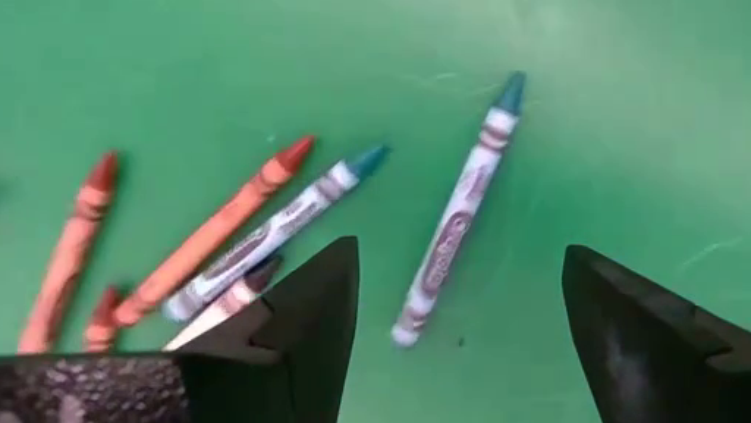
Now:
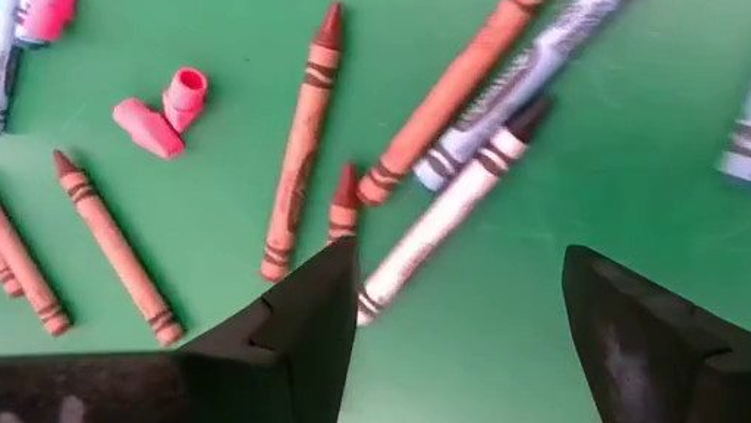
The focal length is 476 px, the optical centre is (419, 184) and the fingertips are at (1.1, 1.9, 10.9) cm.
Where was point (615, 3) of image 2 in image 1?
[324, 204]
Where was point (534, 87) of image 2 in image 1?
[265, 253]
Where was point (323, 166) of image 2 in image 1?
[86, 287]
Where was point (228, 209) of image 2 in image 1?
out of view
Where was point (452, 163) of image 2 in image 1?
[198, 301]
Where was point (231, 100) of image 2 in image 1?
[2, 205]
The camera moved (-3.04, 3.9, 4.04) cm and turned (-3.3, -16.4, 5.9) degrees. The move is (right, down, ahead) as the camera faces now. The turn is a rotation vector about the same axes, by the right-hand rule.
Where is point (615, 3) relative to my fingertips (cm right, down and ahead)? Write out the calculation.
In image 1: (324, 204)
Lens distortion: small
With the camera's turn undone = (324, 204) rotated by (3.3, 16.4, -5.9) degrees = (463, 179)
Disparity in y = 179 − 3 = 176 px
Pixels from centre = 179 − 184 = -5 px
Depth = (focal length × move down − pixels from centre × move ahead) ÷ disparity = (476 × 3.9 − (-5) × 4.04) ÷ 176 = (1856.4 − (-20.2)) ÷ 176 = 1876.6 ÷ 176 = 10.7 cm
Right of the camera = (x − centre x) × depth ÷ focal length = (615 − 419) × 10.7 ÷ 476 = 4.4 cm
Down from the camera = (y − centre y) × depth ÷ focal length = (3 − 184) × 10.7 ÷ 476 = -4.1 cm
From the fingertips = (right, down, depth) − fingertips = (4.4, -4.1, 10.7) − (1.1, 1.9, 10.9) = (3.3, -6.0, -0.2) cm
Between the fingers? no
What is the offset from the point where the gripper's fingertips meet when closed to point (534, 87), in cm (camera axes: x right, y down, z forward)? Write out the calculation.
In image 1: (265, 253)
Lens distortion: small
With the camera's turn undone = (265, 253) rotated by (3.3, 16.4, -5.9) degrees = (413, 230)
Disparity in y = 230 − 87 = 143 px
Pixels from centre = 230 − 184 = 46 px
Depth = (focal length × move down − pixels from centre × move ahead) ÷ disparity = (476 × 3.9 − 46 × 4.04) ÷ 143 = (1856.4 − 185.84) ÷ 143 = 1670.56 ÷ 143 = 11.7 cm
Right of the camera = (x − centre x) × depth ÷ focal length = (534 − 419) × 11.7 ÷ 476 = 2.8 cm
Down from the camera = (y − centre y) × depth ÷ focal length = (87 − 184) × 11.7 ÷ 476 = -2.4 cm
From the fingertips = (right, down, depth) − fingertips = (2.8, -2.4, 11.7) − (1.1, 1.9, 10.9) = (1.7, -4.3, 0.8) cm
Between the fingers? no
